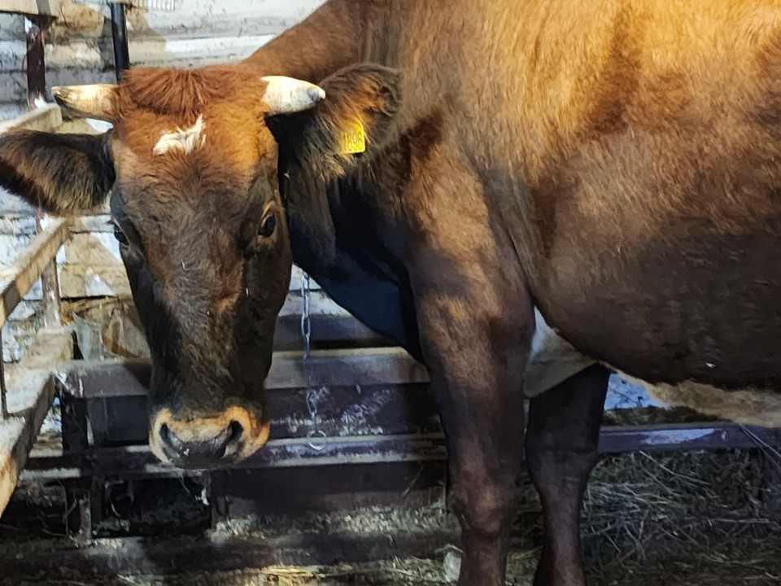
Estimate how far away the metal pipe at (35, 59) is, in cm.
271.5
